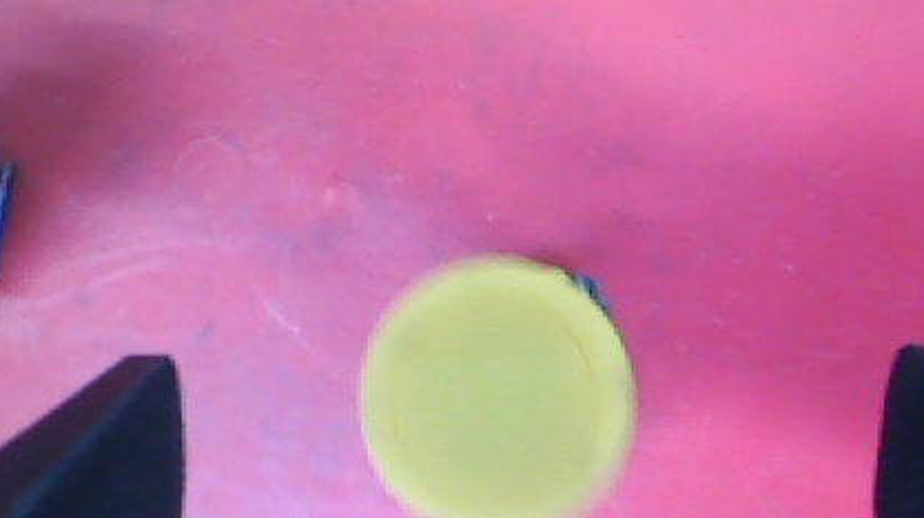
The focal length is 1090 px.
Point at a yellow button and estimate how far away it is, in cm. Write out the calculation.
Position in the image: (499, 384)
Edges: (360, 400), (632, 400)
Apparent size = 632 - 360 = 272 px
Physical size ~ 3.8 cm
Depth = focal length * physical size / apparent size = 1090 * 3.8 / 272 = 15.2 cm
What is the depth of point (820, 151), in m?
0.236
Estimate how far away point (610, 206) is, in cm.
23.6
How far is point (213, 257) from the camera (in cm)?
23.9
